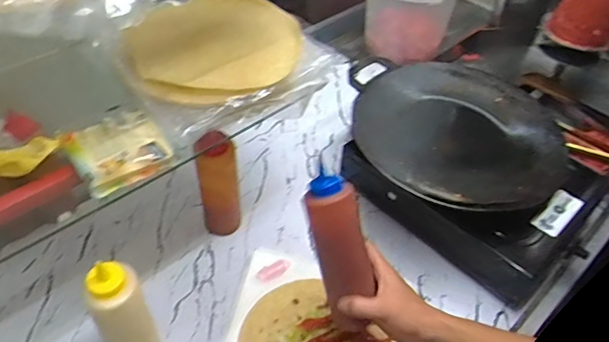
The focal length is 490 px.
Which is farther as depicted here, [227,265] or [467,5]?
[467,5]

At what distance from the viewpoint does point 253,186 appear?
86.8cm

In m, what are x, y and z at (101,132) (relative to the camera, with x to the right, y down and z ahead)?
(-0.221, -0.042, 0.535)

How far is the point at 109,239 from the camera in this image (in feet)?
2.502

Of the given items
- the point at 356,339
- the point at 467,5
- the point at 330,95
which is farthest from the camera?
the point at 467,5

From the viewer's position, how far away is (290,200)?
2.742ft

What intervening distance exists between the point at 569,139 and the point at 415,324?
48.3cm

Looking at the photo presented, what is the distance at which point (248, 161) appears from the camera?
2.960 feet

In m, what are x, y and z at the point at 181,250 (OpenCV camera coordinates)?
(-0.191, 0.124, 0.764)

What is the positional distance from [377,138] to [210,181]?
255mm

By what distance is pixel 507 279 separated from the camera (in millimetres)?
688

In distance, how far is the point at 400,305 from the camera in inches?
22.14

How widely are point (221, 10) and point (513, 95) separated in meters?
0.515

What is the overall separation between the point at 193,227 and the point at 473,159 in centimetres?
45.1

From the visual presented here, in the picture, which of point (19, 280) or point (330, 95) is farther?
point (330, 95)

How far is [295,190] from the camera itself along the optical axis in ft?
2.791

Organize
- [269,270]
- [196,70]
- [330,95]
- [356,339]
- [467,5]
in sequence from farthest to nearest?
1. [467,5]
2. [330,95]
3. [269,270]
4. [356,339]
5. [196,70]

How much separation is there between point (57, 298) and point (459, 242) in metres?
0.584

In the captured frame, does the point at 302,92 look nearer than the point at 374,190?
Yes

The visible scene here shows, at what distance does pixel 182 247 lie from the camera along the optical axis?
769mm

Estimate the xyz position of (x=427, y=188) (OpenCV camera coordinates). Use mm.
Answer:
(173, 25, 692)

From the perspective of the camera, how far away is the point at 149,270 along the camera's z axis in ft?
2.426

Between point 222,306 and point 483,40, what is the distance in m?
0.890
